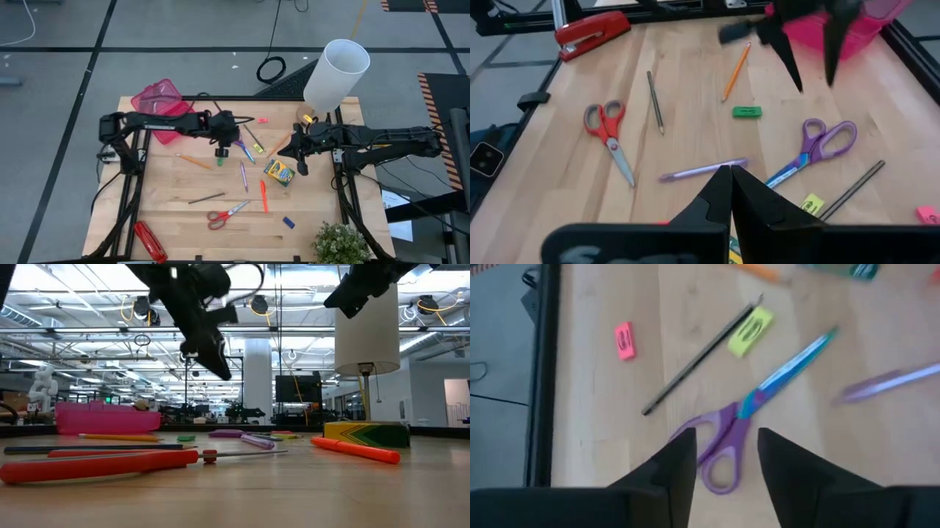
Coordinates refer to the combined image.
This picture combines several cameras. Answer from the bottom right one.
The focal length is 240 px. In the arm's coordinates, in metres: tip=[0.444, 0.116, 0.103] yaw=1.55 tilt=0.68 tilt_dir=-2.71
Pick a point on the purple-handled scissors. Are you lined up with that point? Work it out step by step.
Purple-handled scissors: at (745, 422)
Spot straight below the gripper: (760, 448)
Error right in the picture: about -0.011 m
Error up in the picture: about 0.023 m
Picture right, in the arm's axes = (cos(yaw), sin(yaw)) = (cos(1.55), sin(1.55)) = (0.021, 1.000)
Picture up, in the arm's axes = (-sin(yaw), cos(yaw)) = (-1.000, 0.021)
Move = error right * picture right + error up * picture up = -0.011 * (0.021, 1.000) + 0.023 * (-1.000, 0.021) = (-0.023, -0.011) m
Goal = tip + move = (0.444, 0.116) + (-0.023, -0.011) = (0.421, 0.105) m
Distance to move = sqrt((-0.023)^2 + (-0.011)^2) = 0.025 m
Lined up (within 0.02 m)? 0.025 >= 0.02, so no
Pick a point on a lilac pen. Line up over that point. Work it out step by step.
Lilac pen: at (888, 384)
Spot straight below the gripper: (760, 448)
Error right in the picture: about 0.102 m
Error up in the picture: about 0.046 m
Picture right, in the arm's axes = (cos(yaw), sin(yaw)) = (cos(1.55), sin(1.55)) = (0.021, 1.000)
Picture up, in the arm's axes = (-sin(yaw), cos(yaw)) = (-1.000, 0.021)
Move = error right * picture right + error up * picture up = 0.102 * (0.021, 1.000) + 0.046 * (-1.000, 0.021) = (-0.044, 0.103) m
Goal = tip + move = (0.444, 0.116) + (-0.044, 0.103) = (0.400, 0.219) m
Distance to move = sqrt((-0.044)^2 + 0.103^2) = 0.112 m
Lined up before moving (within 0.02 m)? 0.112 >= 0.02, so no
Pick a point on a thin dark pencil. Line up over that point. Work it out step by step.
Thin dark pencil: at (698, 359)
Spot straight below the gripper: (760, 448)
Error right in the picture: about -0.056 m
Error up in the picture: about 0.090 m
Picture right, in the arm's axes = (cos(yaw), sin(yaw)) = (cos(1.55), sin(1.55)) = (0.021, 1.000)
Picture up, in the arm's axes = (-sin(yaw), cos(yaw)) = (-1.000, 0.021)
Move = error right * picture right + error up * picture up = -0.056 * (0.021, 1.000) + 0.090 * (-1.000, 0.021) = (-0.091, -0.054) m
Goal = tip + move = (0.444, 0.116) + (-0.091, -0.054) = (0.353, 0.062) m
Distance to move = sqrt((-0.091)^2 + (-0.054)^2) = 0.106 m
Lined up before moving (within 0.02 m)? 0.106 >= 0.02, so no
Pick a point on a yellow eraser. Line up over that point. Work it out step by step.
Yellow eraser: at (750, 331)
Spot straight below the gripper: (760, 448)
Error right in the picture: about -0.002 m
Error up in the picture: about 0.109 m
Picture right, in the arm's axes = (cos(yaw), sin(yaw)) = (cos(1.55), sin(1.55)) = (0.021, 1.000)
Picture up, in the arm's axes = (-sin(yaw), cos(yaw)) = (-1.000, 0.021)
Move = error right * picture right + error up * picture up = -0.002 * (0.021, 1.000) + 0.109 * (-1.000, 0.021) = (-0.109, 0.000) m
Goal = tip + move = (0.444, 0.116) + (-0.109, 0.000) = (0.335, 0.116) m
Distance to move = sqrt((-0.109)^2 + 0.000^2) = 0.109 m
Lined up before moving (within 0.02 m)? 0.109 >= 0.02, so no
